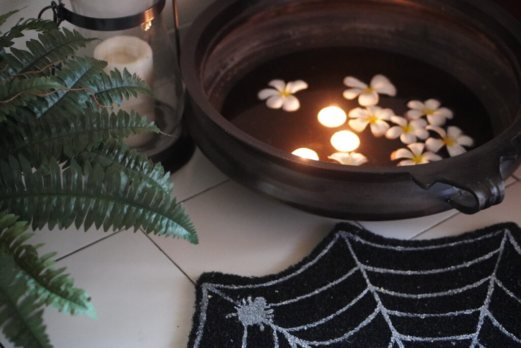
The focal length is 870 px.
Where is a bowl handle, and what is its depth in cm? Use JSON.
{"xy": [471, 183], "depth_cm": 108.5}
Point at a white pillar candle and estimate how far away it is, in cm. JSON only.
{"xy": [133, 64], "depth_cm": 121.2}
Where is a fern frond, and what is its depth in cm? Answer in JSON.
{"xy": [127, 162], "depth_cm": 102.8}
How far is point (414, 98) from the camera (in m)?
1.364
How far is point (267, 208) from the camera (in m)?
1.284
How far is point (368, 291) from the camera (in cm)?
117.3
